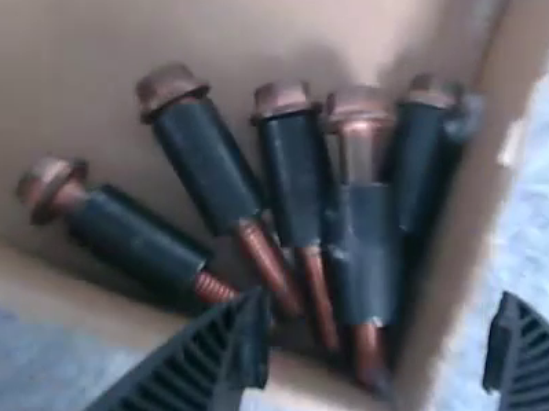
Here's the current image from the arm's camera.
What distance separates pixel (529, 58) from the camera?
About 5.6 in.

Determine the distance from pixel (204, 239) to pixel (260, 154).
About 1.2 in.

Between pixel (245, 62) and pixel (431, 4), what's the distance?
About 2.3 in.

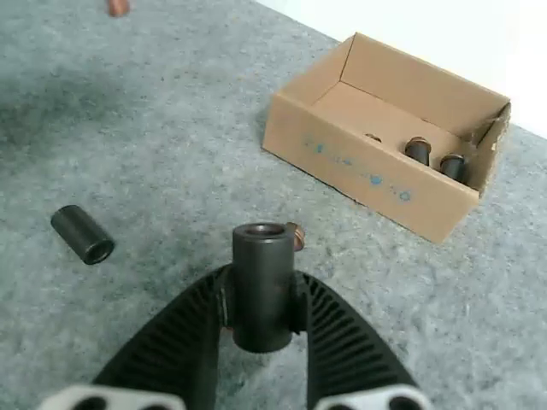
What distance separates pixel (39, 266) from the camera?
About 8.1 in.

Determine the distance from pixel (251, 138) to pixel (315, 183).
About 2.6 in.

Between pixel (39, 266) and pixel (379, 102), what's the distance?
About 12.3 in.

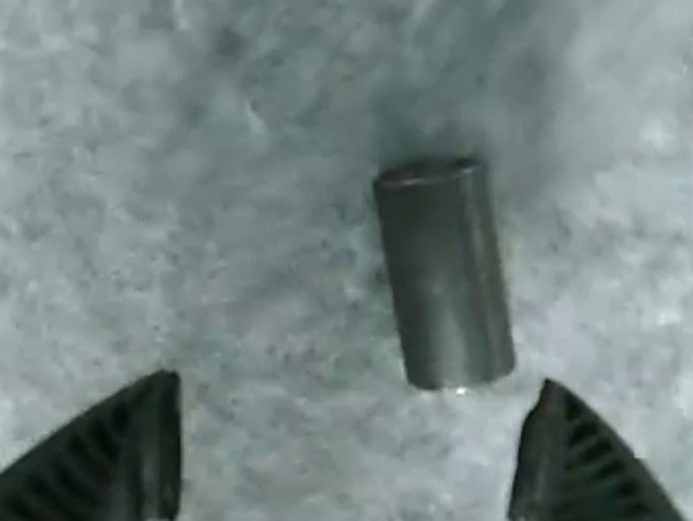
What distance separates pixel (132, 86) from the camera?
About 5.5 in.

Determine the distance from pixel (639, 100) to pixel (47, 505).
About 4.4 in.

Between pixel (309, 201) and pixel (610, 363), what's the distance?
About 2.3 in.

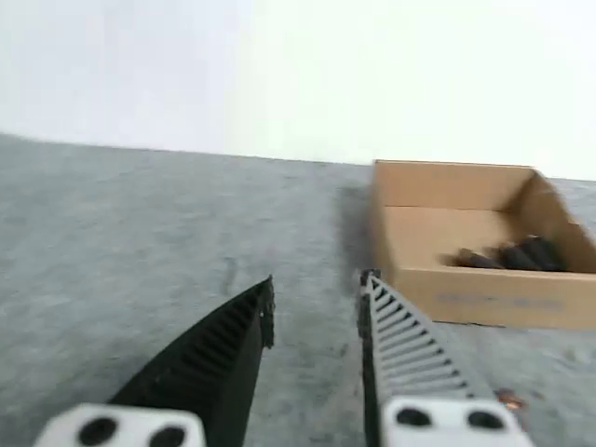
What distance separates pixel (533, 182) from the camera?
About 15.4 in.

Determine the distance from pixel (533, 182) to pixel (291, 427).
About 12.2 in.

Between pixel (400, 132) and pixel (411, 271), what's the distance?
About 9.2 in.

